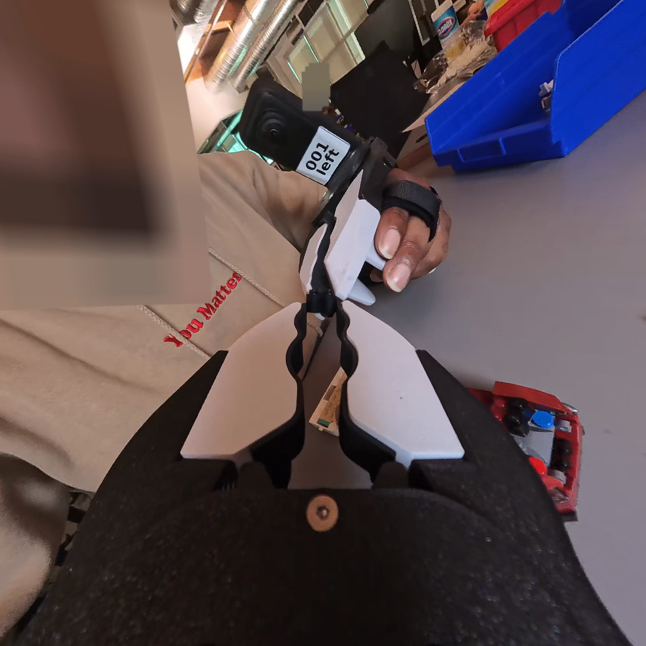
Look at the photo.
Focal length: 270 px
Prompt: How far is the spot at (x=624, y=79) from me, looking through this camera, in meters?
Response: About 0.289 meters from the camera.

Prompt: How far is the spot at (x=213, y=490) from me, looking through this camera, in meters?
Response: About 0.056 meters from the camera.

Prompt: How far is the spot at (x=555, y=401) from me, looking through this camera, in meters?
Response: About 0.132 meters from the camera.

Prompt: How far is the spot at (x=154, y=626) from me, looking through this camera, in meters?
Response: About 0.038 meters from the camera.

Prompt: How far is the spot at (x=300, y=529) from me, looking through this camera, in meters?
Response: About 0.047 meters from the camera.

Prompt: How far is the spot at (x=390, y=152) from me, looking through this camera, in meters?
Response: About 1.026 meters from the camera.

